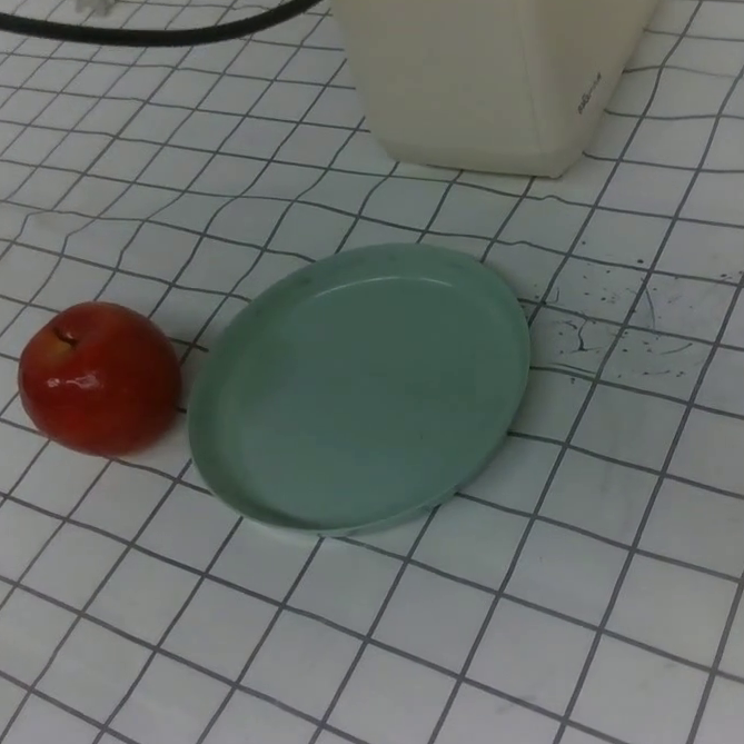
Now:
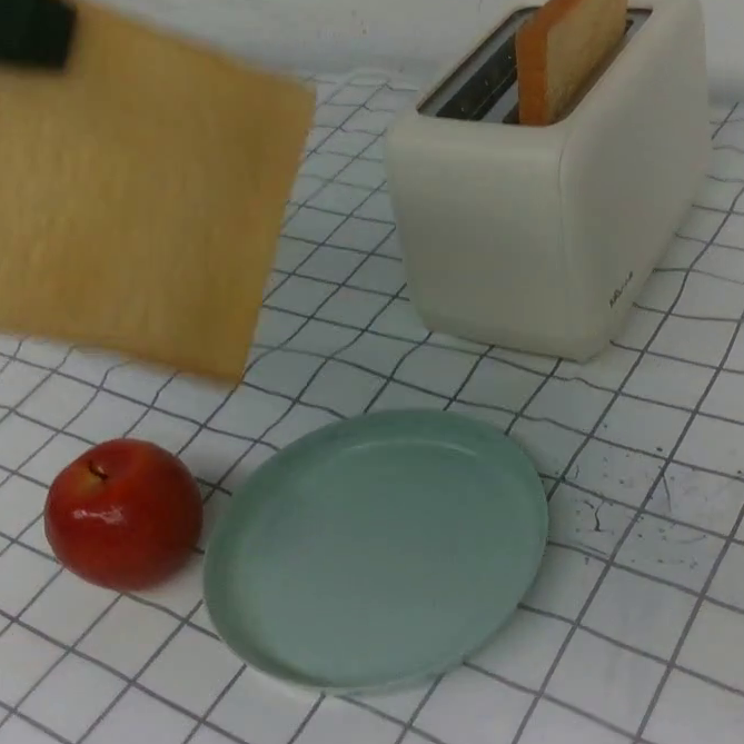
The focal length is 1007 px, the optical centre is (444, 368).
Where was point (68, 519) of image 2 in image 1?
[42, 389]
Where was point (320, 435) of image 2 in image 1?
[292, 281]
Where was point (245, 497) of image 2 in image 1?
[221, 352]
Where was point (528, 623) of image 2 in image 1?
[518, 448]
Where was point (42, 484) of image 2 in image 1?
[14, 358]
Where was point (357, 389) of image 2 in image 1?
[326, 231]
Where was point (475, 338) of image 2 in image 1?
[443, 165]
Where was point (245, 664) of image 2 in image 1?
[241, 516]
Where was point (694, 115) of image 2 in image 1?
out of view
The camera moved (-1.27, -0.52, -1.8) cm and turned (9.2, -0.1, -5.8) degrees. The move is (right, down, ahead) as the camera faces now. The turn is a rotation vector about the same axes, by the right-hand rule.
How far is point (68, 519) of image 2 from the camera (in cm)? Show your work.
In image 1: (42, 389)
Lens distortion: small
Without the rotation = (42, 389) rotated by (-9.2, 0.1, 5.8) degrees = (30, 511)
Disparity in x = 30 - 68 = -38 px
Pixels from centre = 30 - 444 = -414 px
Depth = (focal length * move right - pixels from centre * move ahead) / disparity = (1007 * (-1.27) - (-414) * (-1.8)) / (-38) = (-1278.89 - 745.2) / (-38) = -2024.09 / (-38) = 53.3 cm
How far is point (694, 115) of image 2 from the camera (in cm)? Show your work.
In image 1: out of view, so can't triangulate
Depth by eye: about 65.0 cm
